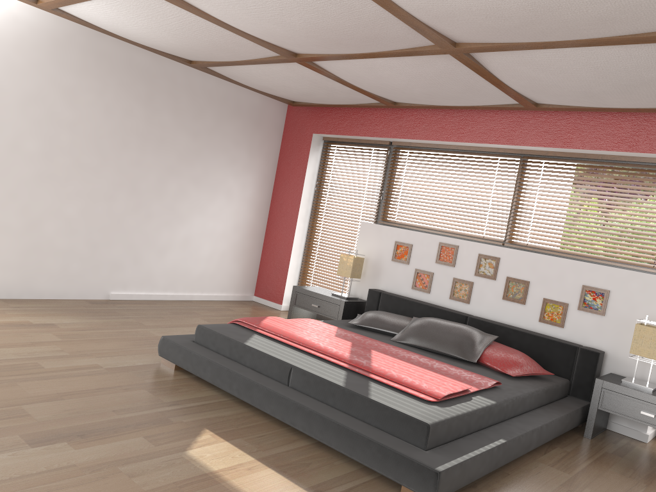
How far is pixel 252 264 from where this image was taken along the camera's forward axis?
6.90 m

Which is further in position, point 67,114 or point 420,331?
point 67,114

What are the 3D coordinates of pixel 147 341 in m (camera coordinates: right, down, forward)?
(-1.38, 0.73, 4.34)

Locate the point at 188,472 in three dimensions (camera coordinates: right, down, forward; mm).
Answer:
(-599, 973, 2441)

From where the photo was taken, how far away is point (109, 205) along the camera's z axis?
541cm

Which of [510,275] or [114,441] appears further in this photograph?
[510,275]

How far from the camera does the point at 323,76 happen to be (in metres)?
4.91

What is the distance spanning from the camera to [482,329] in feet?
15.6

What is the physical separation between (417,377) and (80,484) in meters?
1.87

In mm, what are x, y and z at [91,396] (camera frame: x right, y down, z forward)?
(-1279, 815, 3070)

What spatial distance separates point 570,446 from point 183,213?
13.9 feet

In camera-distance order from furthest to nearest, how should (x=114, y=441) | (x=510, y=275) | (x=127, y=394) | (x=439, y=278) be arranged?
(x=439, y=278)
(x=510, y=275)
(x=127, y=394)
(x=114, y=441)

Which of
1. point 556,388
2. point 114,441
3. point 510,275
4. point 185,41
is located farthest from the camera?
point 510,275

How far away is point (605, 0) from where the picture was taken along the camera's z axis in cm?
250

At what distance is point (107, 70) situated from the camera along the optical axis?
17.0 feet

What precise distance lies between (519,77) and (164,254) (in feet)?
12.7

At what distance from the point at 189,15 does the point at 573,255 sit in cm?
354

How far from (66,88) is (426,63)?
10.2 feet

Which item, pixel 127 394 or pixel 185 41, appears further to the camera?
pixel 185 41

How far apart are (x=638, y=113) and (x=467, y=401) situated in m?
2.77

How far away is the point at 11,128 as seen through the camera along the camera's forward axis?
466cm

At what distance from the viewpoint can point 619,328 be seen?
4.27m

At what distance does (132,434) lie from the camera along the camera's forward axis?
271 cm
